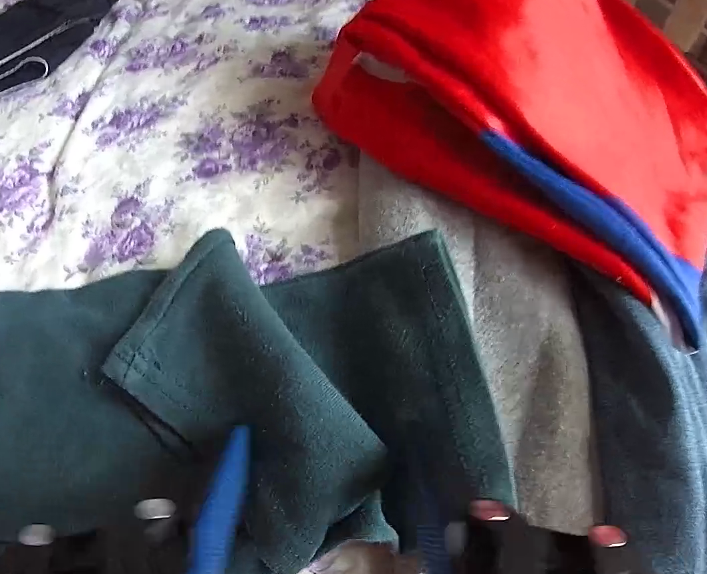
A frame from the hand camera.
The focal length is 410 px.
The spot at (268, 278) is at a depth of 172 mm.
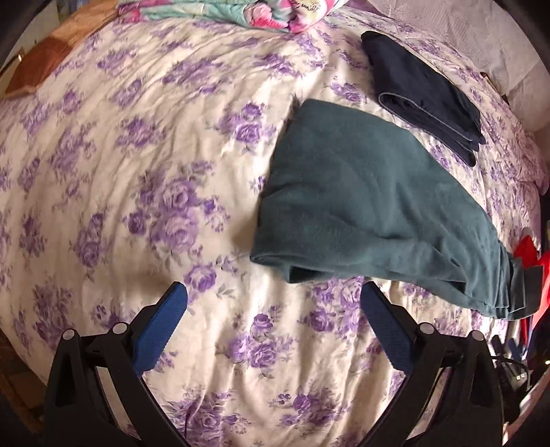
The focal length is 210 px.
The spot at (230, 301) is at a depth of 131 mm.
